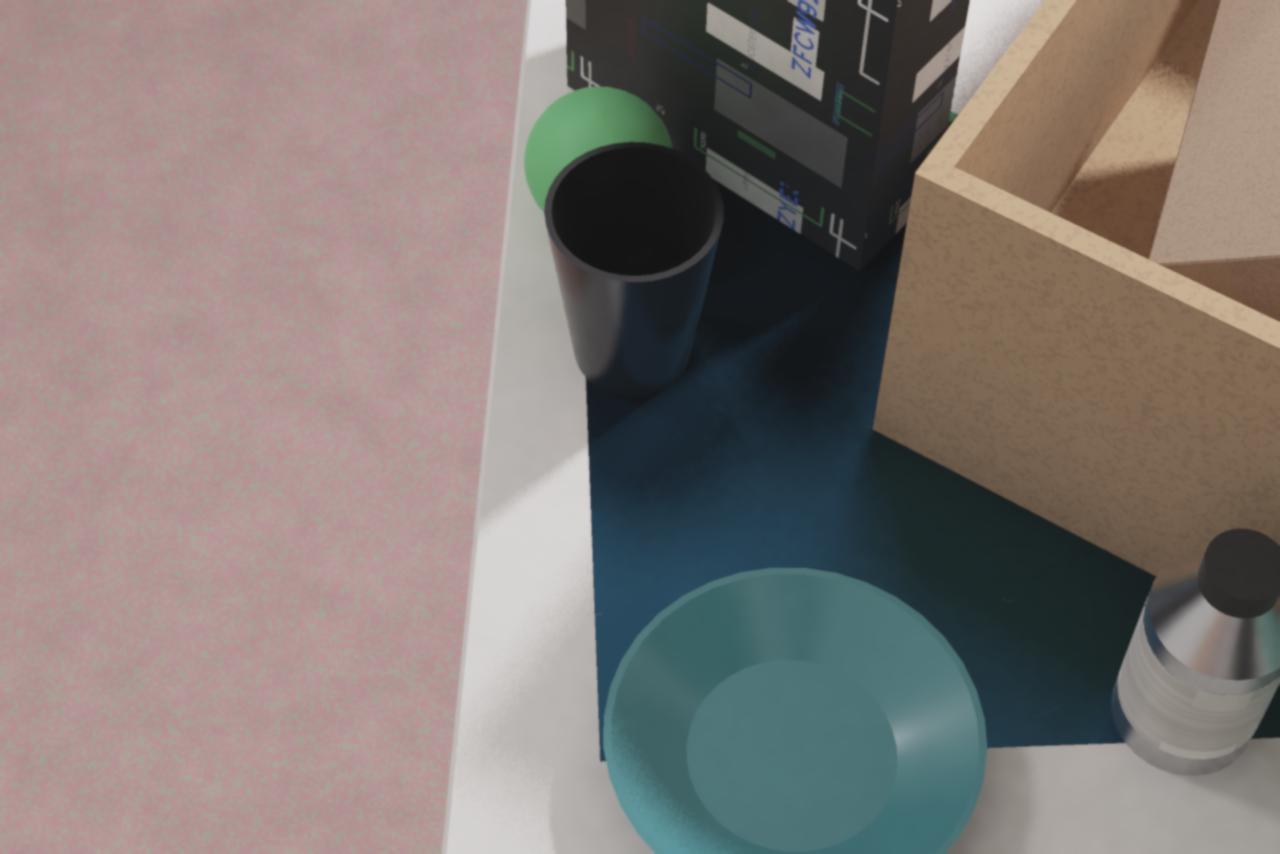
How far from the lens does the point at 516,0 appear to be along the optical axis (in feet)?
8.04

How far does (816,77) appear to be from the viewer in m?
0.99

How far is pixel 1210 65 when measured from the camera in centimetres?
98.7

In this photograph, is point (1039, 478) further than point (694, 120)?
No

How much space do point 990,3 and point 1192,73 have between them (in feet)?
0.34

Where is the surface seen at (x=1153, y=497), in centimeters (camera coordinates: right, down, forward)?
(20.3, 2.8, 94.6)

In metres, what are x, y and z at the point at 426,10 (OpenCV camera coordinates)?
(-0.218, -0.425, 2.440)

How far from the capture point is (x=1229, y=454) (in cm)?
89.9

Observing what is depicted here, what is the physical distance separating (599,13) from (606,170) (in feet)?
0.36

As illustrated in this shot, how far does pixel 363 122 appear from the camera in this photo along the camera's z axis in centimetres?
235.6

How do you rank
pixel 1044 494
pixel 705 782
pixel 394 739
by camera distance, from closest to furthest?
pixel 705 782
pixel 1044 494
pixel 394 739

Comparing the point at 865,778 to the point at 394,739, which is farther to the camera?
the point at 394,739

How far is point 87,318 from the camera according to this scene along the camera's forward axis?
87.38 inches

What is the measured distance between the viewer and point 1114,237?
3.542 feet

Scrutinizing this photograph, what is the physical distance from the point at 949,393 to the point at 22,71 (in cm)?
163.4

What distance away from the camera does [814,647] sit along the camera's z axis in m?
0.96

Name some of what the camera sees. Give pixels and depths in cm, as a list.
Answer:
- plate [794,722]: 94.1 cm
- cup [633,234]: 102.3 cm

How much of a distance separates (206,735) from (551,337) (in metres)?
1.03
